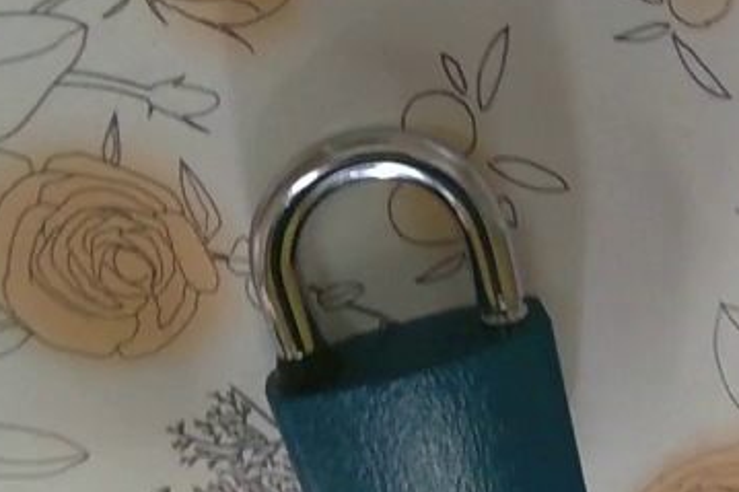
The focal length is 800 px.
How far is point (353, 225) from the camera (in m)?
0.104
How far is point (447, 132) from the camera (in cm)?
10.1
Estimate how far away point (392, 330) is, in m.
0.109
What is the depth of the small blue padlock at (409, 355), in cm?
10.2
